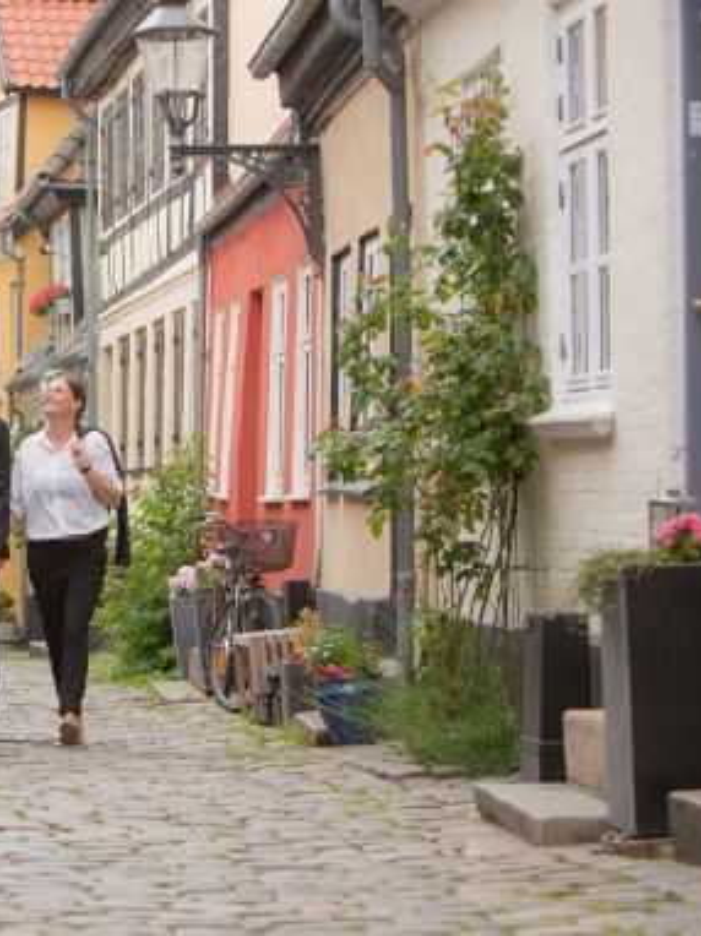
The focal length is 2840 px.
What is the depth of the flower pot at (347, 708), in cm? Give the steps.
Opposite edges: (346, 679), (346, 745)
True span ≈ 30.2 cm
Span in the image = 745 - 679 = 66 px
Distance = focal length · true span / span in the image = 2840 · 30.2 / 66 = 1299.5 cm
